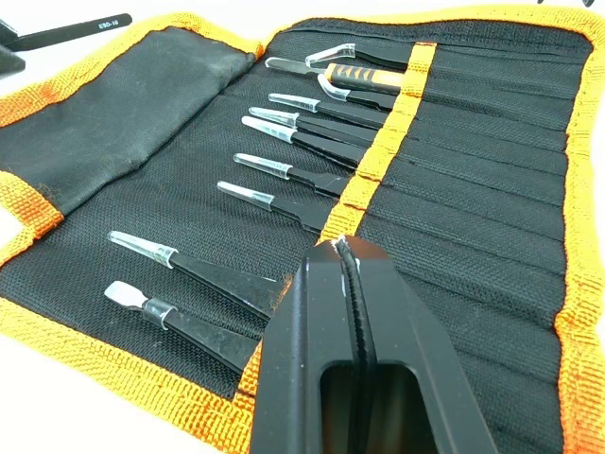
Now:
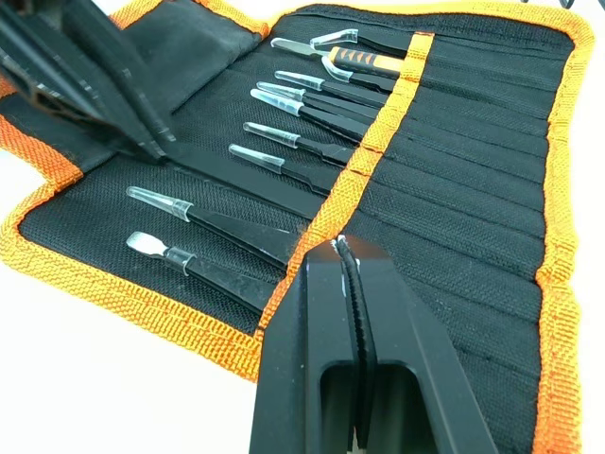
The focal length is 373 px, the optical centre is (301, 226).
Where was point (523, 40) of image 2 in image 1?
[534, 44]
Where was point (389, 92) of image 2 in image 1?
[389, 110]
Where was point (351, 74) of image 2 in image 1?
[348, 92]
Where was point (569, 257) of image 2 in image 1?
[595, 298]
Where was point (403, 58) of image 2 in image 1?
[403, 71]
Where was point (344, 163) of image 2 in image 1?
[338, 195]
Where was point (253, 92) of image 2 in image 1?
[245, 119]
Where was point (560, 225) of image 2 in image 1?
[583, 258]
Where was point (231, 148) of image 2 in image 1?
[219, 185]
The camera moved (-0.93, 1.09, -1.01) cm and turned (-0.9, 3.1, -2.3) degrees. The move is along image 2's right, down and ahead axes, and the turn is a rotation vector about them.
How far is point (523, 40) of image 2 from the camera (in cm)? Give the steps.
In image 1: (534, 44)
Lens distortion: small
Without the rotation = (534, 44) rotated by (0.9, -3.1, 2.3) degrees = (515, 52)
Shift in y = 52 − 40 = 12 px
Pixels from centre = 52 − 226 = -174 px
Depth = (focal length × move down − pixels from centre × move ahead) / shift = (373 × 1.09 − (-174) × (-1.01)) / 12 = (406.57 − 175.74) / 12 = 230.83 / 12 = 19.2 cm
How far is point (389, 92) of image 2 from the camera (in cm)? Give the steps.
In image 1: (389, 110)
Lens distortion: small
Without the rotation = (389, 110) rotated by (0.9, -3.1, 2.3) degrees = (373, 108)
Shift in x = 373 − 389 = -16 px
Pixels from centre = 373 − 301 = 72 px
Depth = (focal length × move right − pixels from centre × move ahead) / shift = (373 × (-0.93) − 72 × (-1.01)) / (-16) = (-346.89 − (-72.72)) / (-16) = -274.17 / (-16) = 17.1 cm
